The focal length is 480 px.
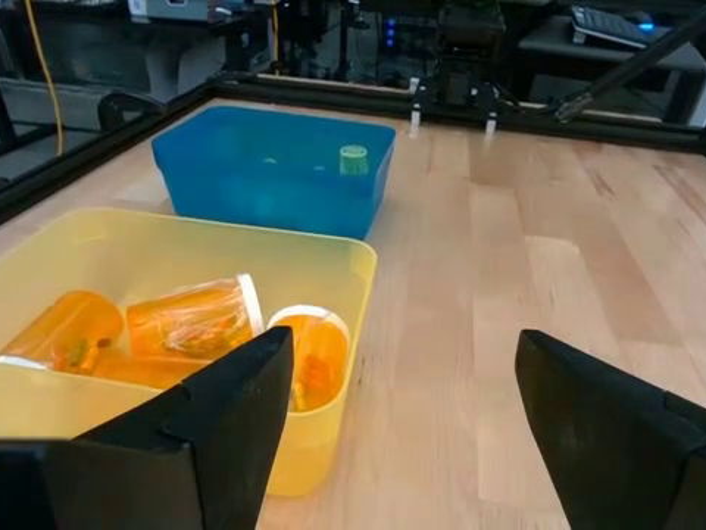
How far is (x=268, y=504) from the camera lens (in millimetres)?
212

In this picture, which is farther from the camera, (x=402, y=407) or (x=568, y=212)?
(x=568, y=212)

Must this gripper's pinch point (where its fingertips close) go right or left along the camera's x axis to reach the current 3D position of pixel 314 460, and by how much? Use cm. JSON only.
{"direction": "left", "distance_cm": 2.9}

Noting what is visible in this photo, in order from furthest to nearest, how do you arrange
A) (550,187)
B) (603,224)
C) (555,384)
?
(550,187) > (603,224) > (555,384)

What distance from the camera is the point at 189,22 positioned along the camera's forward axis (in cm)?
206.3

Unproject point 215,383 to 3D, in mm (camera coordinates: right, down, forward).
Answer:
(-22, 19, 76)

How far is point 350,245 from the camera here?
0.889ft

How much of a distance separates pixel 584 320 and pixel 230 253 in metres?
0.251

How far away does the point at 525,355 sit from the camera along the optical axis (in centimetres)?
10.1

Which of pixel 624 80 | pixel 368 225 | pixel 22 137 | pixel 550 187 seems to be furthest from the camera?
pixel 22 137

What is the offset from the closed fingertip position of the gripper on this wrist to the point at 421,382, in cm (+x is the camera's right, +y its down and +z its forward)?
(2.8, 4.9, 17.0)

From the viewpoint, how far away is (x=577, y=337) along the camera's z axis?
31.9cm

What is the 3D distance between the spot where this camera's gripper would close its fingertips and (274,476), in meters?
0.128

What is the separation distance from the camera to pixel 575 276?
15.19 inches

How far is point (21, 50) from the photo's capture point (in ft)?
12.354

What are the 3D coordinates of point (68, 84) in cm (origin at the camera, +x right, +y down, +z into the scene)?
(-232.9, -147.4, 392.7)

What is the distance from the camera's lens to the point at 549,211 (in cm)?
48.6

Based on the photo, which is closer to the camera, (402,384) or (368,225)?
(402,384)

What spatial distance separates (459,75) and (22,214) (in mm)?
559

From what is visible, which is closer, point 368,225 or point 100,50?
point 368,225

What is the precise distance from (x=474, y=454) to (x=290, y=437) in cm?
10.5

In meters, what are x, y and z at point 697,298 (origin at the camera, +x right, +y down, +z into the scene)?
(0.275, 0.027, 0.369)

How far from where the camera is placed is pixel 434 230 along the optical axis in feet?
1.426

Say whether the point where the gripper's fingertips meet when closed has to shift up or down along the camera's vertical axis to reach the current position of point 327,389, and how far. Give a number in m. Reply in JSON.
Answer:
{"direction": "down", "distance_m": 0.038}

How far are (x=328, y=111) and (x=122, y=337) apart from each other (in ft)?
1.812

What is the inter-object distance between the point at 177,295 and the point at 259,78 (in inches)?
25.55

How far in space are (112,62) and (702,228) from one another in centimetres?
428.7
